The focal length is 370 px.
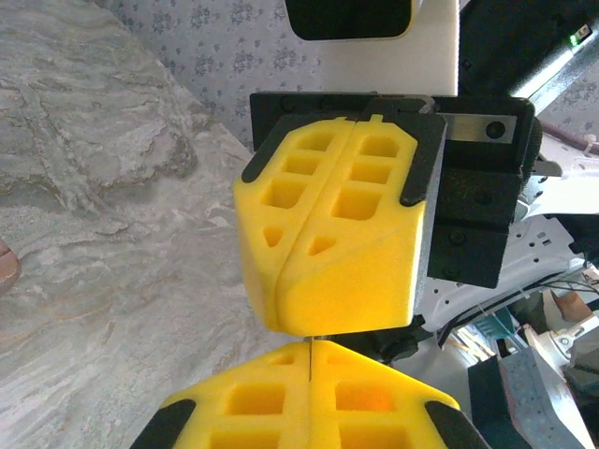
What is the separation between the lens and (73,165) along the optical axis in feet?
1.39

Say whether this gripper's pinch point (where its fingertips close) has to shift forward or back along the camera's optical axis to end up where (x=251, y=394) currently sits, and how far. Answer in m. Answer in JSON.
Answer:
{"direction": "back", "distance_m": 0.021}

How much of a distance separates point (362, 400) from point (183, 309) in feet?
1.24

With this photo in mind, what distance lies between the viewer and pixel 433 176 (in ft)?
0.30

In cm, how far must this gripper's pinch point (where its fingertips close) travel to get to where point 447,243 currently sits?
7.4

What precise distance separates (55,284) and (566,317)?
1.53m

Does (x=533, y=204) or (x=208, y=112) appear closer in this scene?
(x=533, y=204)

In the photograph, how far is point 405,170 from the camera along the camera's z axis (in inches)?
3.64

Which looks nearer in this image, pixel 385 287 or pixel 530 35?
pixel 385 287

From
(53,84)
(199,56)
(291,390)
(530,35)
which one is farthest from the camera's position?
(199,56)

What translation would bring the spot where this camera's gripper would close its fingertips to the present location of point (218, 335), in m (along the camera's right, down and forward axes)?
(-0.101, 0.093, 0.333)

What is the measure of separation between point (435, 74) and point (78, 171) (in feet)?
1.41

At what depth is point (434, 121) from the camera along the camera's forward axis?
0.346 feet

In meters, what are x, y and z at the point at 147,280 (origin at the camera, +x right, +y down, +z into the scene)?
(-0.173, 0.061, 0.403)

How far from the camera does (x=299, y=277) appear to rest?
76 mm

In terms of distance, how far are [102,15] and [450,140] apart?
75.7 centimetres

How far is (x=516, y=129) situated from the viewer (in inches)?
4.85

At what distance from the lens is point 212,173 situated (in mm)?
606

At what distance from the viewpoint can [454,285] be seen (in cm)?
43.8

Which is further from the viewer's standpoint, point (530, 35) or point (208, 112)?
point (208, 112)

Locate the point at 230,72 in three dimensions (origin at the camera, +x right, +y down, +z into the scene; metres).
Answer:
(-0.149, -0.311, 0.744)

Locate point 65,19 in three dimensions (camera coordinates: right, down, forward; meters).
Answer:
(-0.377, -0.326, 0.575)

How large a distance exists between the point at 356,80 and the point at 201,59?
0.71 m

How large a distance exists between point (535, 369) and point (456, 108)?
0.76 m

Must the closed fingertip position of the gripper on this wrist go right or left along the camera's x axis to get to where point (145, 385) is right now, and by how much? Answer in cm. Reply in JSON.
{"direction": "left", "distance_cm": 14.8}

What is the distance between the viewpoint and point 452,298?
444mm

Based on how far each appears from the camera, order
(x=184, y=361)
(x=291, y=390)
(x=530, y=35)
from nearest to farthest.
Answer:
(x=291, y=390)
(x=530, y=35)
(x=184, y=361)
